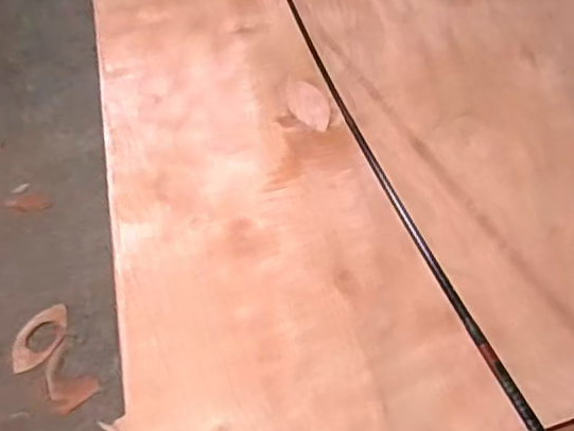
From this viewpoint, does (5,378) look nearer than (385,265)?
No

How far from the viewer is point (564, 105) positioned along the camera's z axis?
136.2 centimetres

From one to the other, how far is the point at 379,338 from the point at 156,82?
0.797 meters

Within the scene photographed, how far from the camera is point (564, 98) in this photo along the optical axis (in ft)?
4.523

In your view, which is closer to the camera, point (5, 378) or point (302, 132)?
point (302, 132)

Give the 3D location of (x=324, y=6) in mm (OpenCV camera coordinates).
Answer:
(99, -518, 1595)

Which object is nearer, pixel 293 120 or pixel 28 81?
pixel 293 120

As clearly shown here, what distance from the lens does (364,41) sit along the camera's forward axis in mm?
1523

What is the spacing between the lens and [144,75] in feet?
5.074

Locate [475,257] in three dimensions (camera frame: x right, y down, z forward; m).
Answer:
(0.359, 0.080, 1.179)

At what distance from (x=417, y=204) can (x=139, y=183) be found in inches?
22.14

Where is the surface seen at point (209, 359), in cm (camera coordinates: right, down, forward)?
(-12.1, 24.2, 114.7)

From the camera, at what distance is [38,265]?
5.900ft

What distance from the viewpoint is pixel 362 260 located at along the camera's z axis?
1201 millimetres

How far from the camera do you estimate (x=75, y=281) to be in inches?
68.97

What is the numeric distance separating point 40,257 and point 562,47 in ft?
4.664

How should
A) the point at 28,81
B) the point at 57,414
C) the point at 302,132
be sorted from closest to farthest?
the point at 302,132 < the point at 57,414 < the point at 28,81

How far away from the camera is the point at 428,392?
1.037 metres

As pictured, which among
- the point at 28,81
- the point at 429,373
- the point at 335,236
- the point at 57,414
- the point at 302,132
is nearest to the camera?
the point at 429,373

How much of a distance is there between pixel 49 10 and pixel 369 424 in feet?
6.128

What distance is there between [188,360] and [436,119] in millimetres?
702

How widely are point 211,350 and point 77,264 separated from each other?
74.6cm

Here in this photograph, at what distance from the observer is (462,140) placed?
1.328 meters
